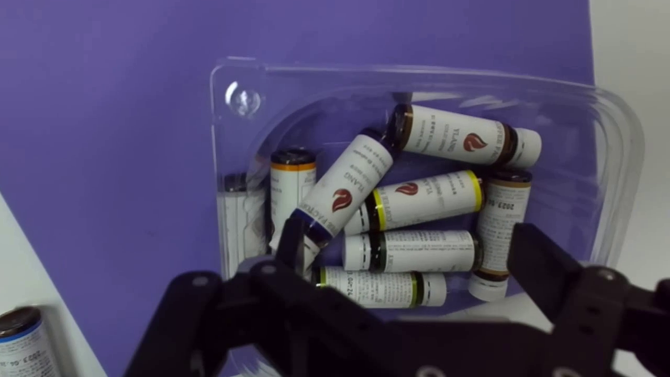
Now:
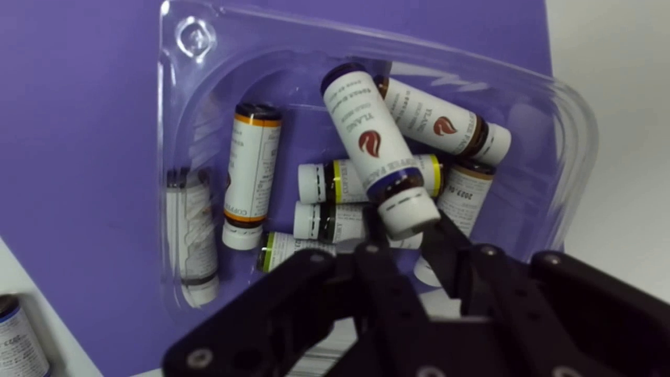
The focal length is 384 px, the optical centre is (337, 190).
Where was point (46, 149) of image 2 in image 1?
[93, 150]
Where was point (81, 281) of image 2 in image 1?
[111, 293]
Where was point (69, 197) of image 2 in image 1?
[110, 201]
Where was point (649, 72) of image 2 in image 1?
out of view
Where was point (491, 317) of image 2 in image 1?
on the gripper
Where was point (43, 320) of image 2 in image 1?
[63, 335]
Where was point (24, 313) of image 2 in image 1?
[45, 328]
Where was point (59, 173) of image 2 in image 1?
[103, 175]
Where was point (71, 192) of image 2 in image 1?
[114, 196]
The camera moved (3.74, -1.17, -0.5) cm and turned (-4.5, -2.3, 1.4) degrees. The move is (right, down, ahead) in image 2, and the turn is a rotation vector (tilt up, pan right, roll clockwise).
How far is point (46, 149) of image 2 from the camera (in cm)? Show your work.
In image 1: (93, 150)
Lens distortion: small
With the camera's turn undone = (93, 150) rotated by (4.5, 2.3, -1.4) degrees = (110, 126)
Parallax in x = 110 - 46 = 64 px
Pixels from centre = 110 - 337 = -227 px
Depth = (focal length · move right - pixels from centre · move ahead) / parallax = (384 · 3.74 - (-227) · (-0.5)) / 64 = (1436.16 - 113.5) / 64 = 1322.66 / 64 = 20.7 cm
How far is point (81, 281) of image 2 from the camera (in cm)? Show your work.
In image 1: (111, 293)
Lens distortion: small
With the camera's turn undone = (111, 293) rotated by (4.5, 2.3, -1.4) degrees = (137, 264)
Parallax in x = 137 - 81 = 56 px
Pixels from centre = 137 - 337 = -200 px
Depth = (focal length · move right - pixels from centre · move ahead) / parallax = (384 · 3.74 - (-200) · (-0.5)) / 56 = (1436.16 - 100) / 56 = 1336.16 / 56 = 23.9 cm
